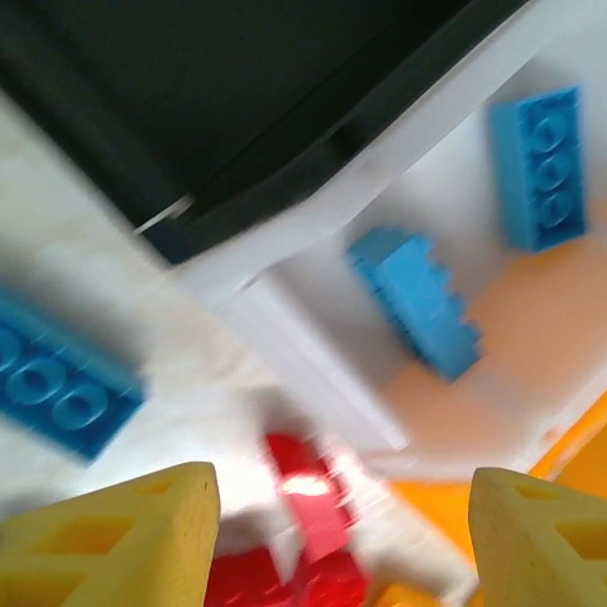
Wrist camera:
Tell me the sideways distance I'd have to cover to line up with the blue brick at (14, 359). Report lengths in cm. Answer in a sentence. The side offset from the fingertips to the blue brick at (14, 359) works out to 10.5 cm to the left.
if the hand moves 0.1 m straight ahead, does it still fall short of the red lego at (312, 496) No
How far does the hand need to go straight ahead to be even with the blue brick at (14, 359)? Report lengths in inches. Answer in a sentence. Counting only the direction the gripper points, the blue brick at (14, 359) is ahead of the jaw tips by 2.5 in.
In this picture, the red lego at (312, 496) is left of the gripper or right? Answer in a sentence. The red lego at (312, 496) lies to the gripper's left.
